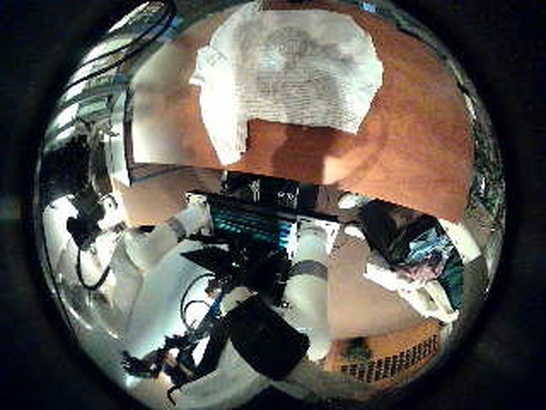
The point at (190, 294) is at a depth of 61 cm.
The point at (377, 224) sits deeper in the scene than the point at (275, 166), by 27 cm.
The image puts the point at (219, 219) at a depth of 49 cm.
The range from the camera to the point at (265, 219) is 42 cm.
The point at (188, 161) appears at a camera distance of 37 cm.
